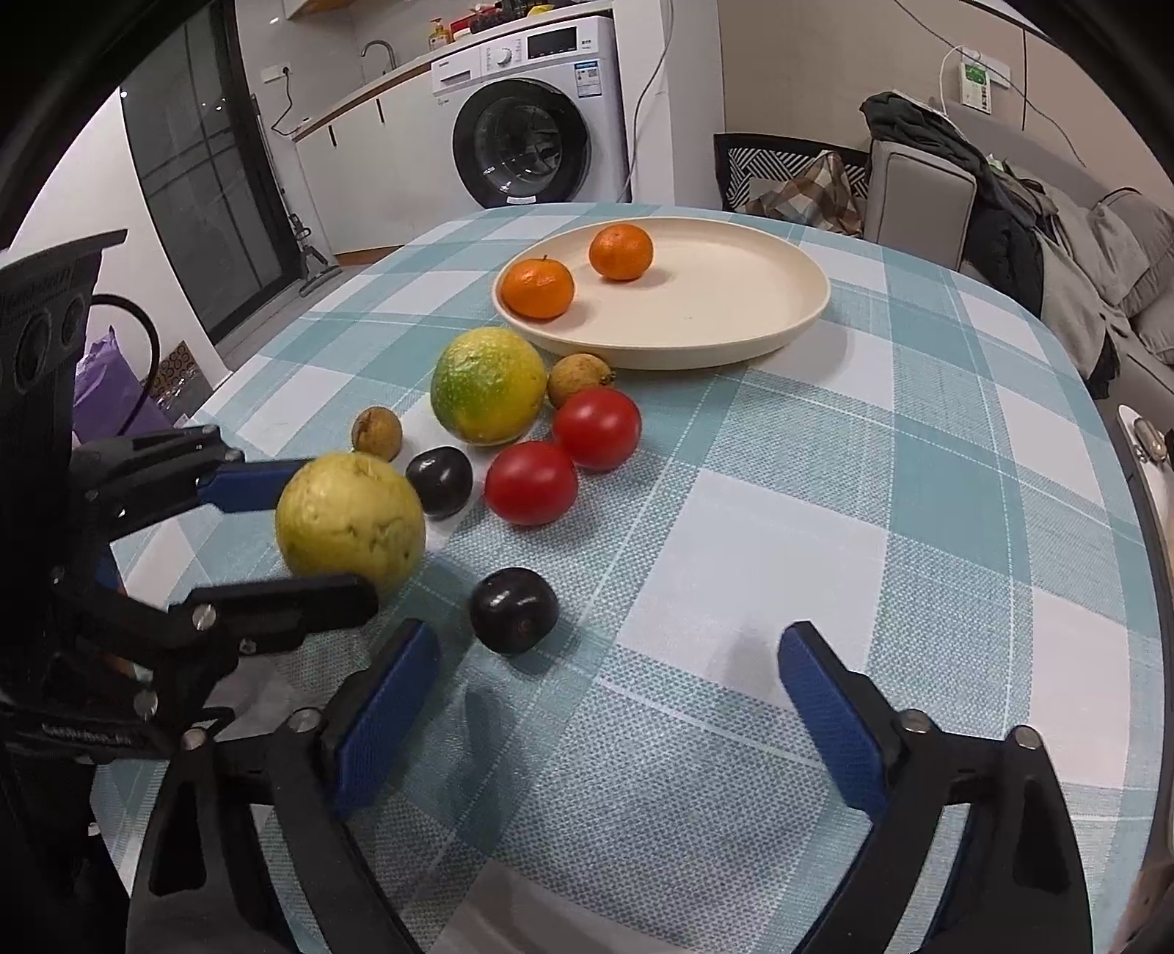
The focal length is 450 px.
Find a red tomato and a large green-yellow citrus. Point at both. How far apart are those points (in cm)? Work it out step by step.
Red tomato: pixel (532, 481), depth ≈ 15.1 cm
Large green-yellow citrus: pixel (491, 376), depth ≈ 16.6 cm
Difference across the image ≈ 4.7 cm
Depth difference = 16.6 - 15.1 = 1.5 cm
Straight-line distance = √(difference across the image² + depth difference²) = √(4.7² + 1.5²) = 4.9 cm
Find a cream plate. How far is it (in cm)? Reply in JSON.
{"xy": [727, 293], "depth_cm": 26.4}
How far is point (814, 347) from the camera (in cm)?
22.8
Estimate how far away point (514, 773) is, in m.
0.12
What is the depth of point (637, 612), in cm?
14.5
